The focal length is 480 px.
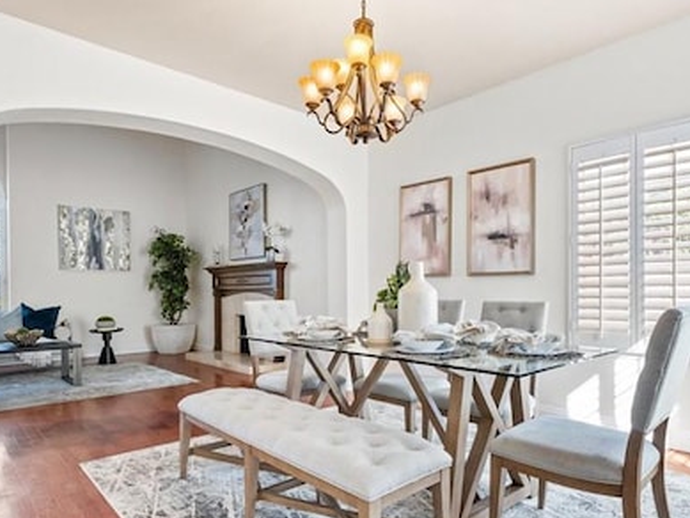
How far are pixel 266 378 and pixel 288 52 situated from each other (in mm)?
2287

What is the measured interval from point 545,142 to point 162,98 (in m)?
2.92

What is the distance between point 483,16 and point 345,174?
220 cm

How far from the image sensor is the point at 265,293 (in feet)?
21.3

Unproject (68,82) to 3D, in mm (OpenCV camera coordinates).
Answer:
(-1803, -1144, 3367)

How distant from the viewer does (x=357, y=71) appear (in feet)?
8.27

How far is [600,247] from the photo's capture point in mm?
3277

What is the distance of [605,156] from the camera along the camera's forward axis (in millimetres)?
3293

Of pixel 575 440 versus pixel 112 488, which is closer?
pixel 575 440

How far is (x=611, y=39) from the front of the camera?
3281 millimetres

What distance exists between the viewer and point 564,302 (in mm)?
3479

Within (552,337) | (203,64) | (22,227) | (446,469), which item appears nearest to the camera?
(446,469)

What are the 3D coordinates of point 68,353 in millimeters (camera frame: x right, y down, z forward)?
(-2995, 1051, 5374)

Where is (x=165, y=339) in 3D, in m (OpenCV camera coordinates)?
(-2.65, 1.23, 7.30)

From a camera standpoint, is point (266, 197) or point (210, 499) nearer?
point (210, 499)

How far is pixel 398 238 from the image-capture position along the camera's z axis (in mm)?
4798

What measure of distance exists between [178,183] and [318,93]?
6135mm

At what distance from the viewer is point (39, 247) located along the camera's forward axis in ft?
22.2

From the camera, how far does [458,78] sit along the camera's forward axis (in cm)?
392

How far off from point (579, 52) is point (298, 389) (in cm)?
303

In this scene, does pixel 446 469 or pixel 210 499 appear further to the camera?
pixel 210 499

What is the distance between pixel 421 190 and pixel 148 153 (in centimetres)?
511

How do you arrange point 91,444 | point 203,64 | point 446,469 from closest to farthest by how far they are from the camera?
point 446,469 → point 91,444 → point 203,64
